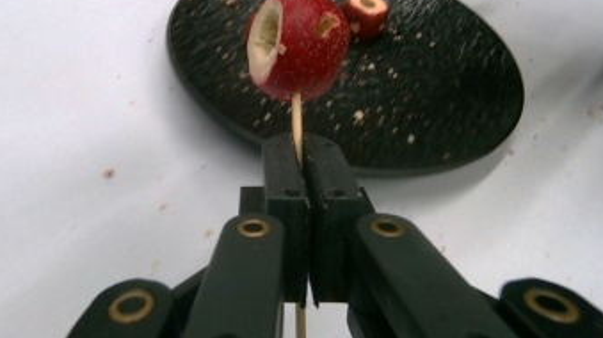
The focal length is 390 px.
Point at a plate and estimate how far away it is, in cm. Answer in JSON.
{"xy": [418, 111], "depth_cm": 21.2}
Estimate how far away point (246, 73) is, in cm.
21.9
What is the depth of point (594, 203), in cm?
19.5
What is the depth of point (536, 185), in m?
0.199
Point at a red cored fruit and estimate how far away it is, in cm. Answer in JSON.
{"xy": [297, 38], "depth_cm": 8.4}
